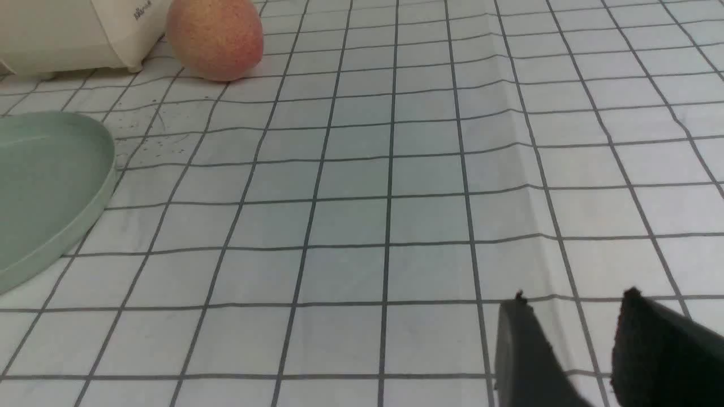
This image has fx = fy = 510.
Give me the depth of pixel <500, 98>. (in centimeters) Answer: roughly 37.5 centimeters
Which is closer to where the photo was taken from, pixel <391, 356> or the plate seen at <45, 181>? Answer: pixel <391, 356>
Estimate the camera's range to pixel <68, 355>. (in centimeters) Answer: roughly 26.6 centimeters
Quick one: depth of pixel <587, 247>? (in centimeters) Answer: roughly 27.1 centimeters
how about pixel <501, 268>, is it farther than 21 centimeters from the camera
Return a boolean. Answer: true
